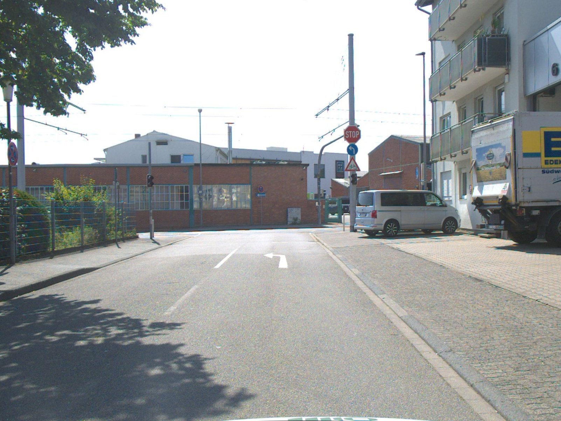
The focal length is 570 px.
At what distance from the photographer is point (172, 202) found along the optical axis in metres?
48.1

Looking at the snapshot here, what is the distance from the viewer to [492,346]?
5.95 m

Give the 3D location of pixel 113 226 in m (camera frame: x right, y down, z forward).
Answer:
(-6.96, 0.64, 23.93)

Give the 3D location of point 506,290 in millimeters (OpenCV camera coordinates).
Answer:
(3693, 1244, 9108)

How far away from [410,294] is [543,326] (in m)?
3.02

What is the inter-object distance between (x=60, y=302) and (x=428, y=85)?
21.5m

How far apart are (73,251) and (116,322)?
40.2ft

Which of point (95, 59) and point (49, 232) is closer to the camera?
point (95, 59)

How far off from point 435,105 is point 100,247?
18.7 meters

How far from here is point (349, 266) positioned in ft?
46.9

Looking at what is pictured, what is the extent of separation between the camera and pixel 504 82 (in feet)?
69.5

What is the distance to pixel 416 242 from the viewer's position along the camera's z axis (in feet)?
65.5

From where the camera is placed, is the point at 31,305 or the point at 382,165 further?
the point at 382,165

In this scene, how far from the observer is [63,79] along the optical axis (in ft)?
39.8

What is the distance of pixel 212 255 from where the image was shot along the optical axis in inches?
692

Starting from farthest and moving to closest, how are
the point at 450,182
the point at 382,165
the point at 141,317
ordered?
1. the point at 382,165
2. the point at 450,182
3. the point at 141,317

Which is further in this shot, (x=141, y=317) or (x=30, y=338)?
(x=141, y=317)

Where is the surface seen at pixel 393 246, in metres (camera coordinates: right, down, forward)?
(3.83, 1.16, 18.97)

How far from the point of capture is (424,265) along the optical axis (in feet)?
43.6

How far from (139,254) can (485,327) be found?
580 inches

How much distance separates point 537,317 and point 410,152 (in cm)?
5692

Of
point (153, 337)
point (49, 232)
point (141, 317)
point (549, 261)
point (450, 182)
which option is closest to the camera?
point (153, 337)

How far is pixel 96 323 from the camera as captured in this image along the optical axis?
763cm
